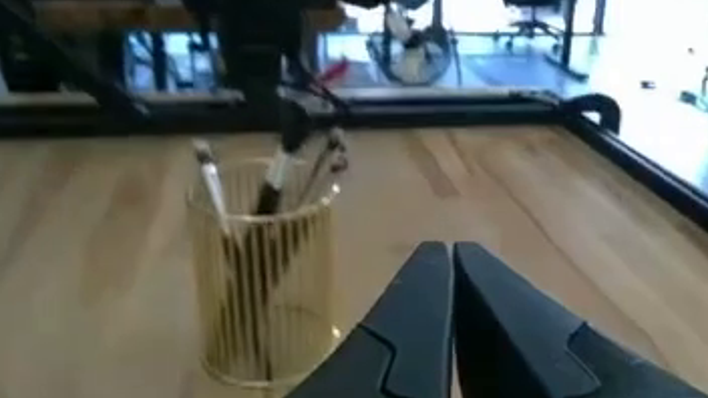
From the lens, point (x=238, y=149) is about 698 mm away.
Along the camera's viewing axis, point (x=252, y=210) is 388 mm out.
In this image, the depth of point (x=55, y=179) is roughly 618 mm.
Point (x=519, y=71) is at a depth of 3929 mm.
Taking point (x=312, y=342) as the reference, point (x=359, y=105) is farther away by 426 mm.
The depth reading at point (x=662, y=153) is 3047 mm.
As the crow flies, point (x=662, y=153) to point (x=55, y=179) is 3009 mm.
